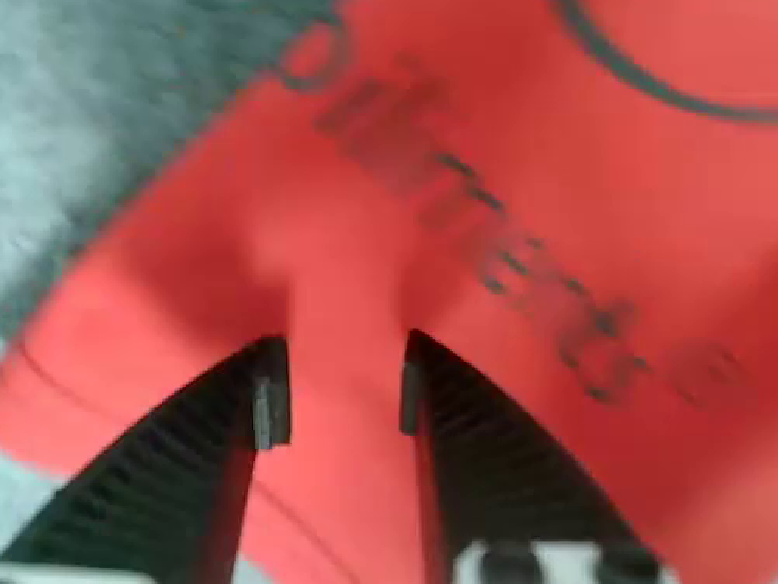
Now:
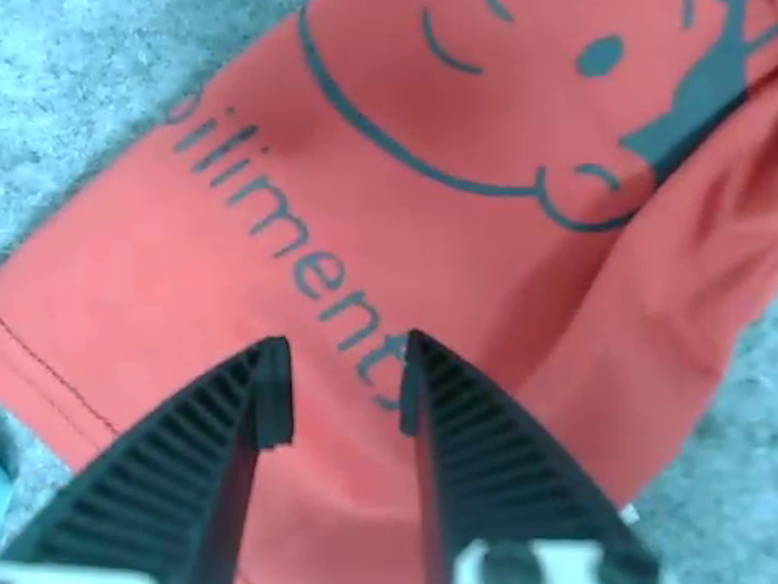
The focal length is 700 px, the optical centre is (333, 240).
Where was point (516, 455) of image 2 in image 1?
on the gripper
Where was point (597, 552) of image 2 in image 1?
on the gripper
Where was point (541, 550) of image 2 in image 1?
on the gripper
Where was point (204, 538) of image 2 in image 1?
on the gripper
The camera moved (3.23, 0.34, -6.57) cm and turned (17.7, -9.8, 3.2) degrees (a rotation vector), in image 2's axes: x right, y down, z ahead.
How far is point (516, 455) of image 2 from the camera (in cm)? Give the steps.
Same point in image 1: it moves with the camera, so can't triangulate
Depth by eye: about 9.7 cm
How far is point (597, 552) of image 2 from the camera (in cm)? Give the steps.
Same point in image 1: it moves with the camera, so can't triangulate
Depth by eye: about 7.9 cm
